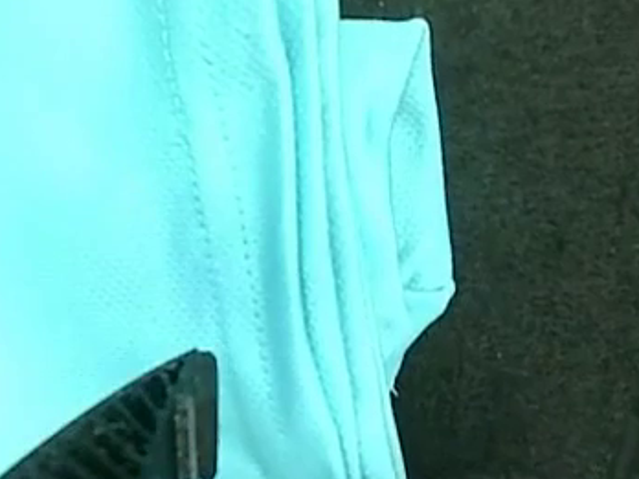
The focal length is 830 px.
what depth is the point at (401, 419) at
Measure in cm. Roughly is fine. 18cm
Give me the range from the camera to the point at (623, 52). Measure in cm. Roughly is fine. 16cm
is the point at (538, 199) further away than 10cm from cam yes
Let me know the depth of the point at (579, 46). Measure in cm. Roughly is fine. 16cm
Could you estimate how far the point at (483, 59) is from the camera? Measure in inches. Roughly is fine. 6in
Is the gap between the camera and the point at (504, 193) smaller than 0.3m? yes
